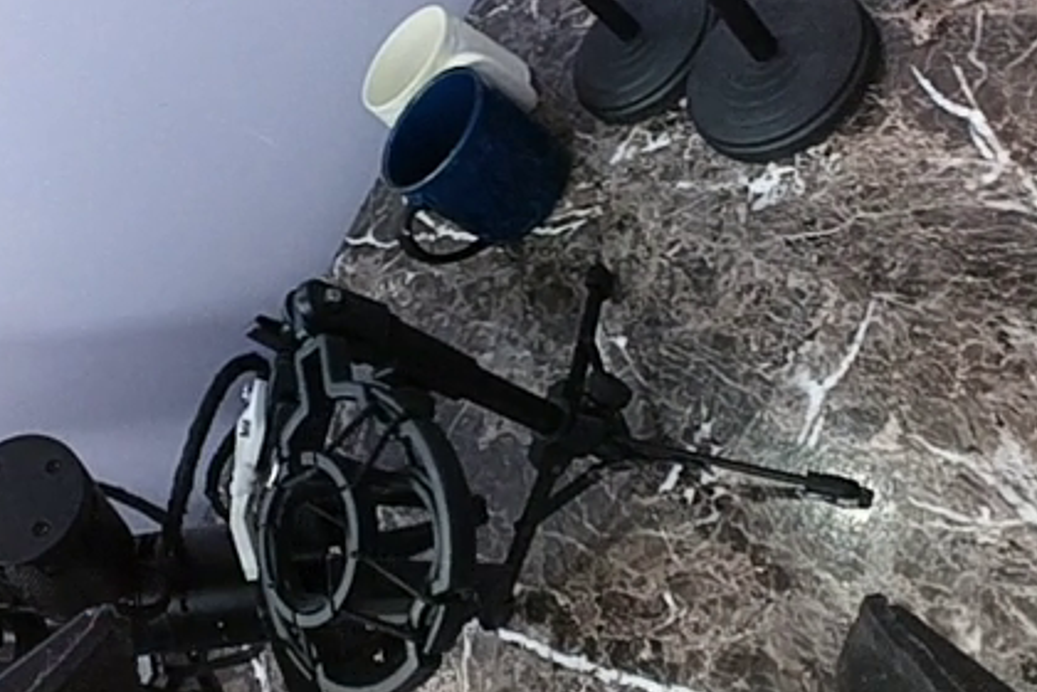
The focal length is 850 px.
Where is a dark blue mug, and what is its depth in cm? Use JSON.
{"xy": [467, 156], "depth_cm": 48.6}
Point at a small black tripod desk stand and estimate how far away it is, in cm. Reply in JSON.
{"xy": [374, 577], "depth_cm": 23.4}
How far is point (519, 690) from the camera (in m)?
0.374
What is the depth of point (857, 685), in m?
0.092
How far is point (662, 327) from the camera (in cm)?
42.2
